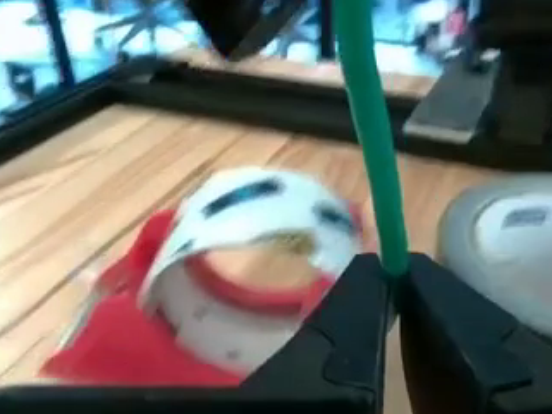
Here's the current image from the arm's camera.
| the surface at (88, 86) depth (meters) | 0.52 |
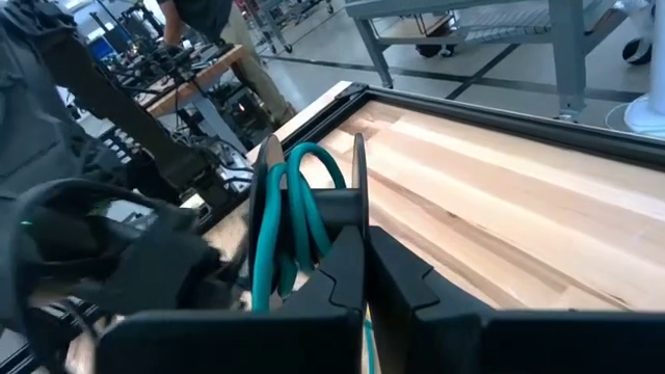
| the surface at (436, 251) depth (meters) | 0.37 |
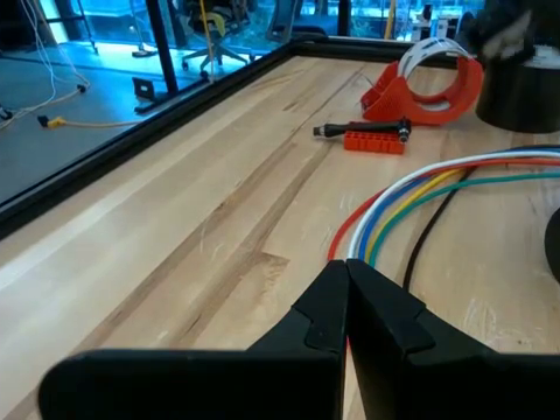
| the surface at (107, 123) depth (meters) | 2.64 |
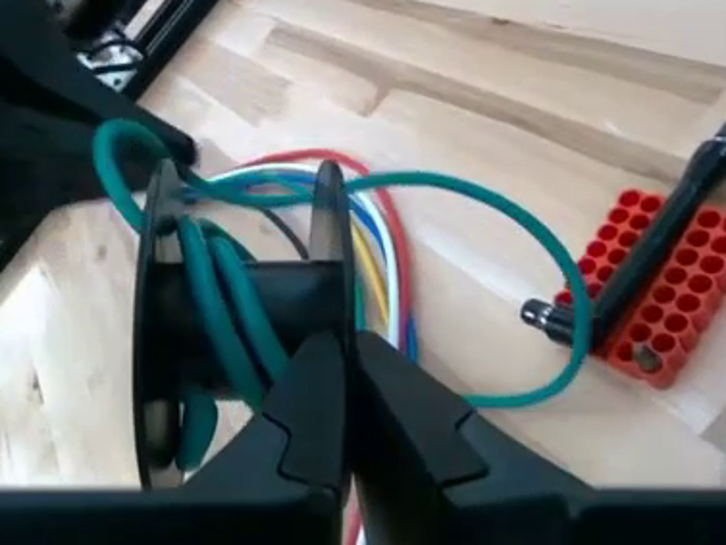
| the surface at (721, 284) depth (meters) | 0.22 |
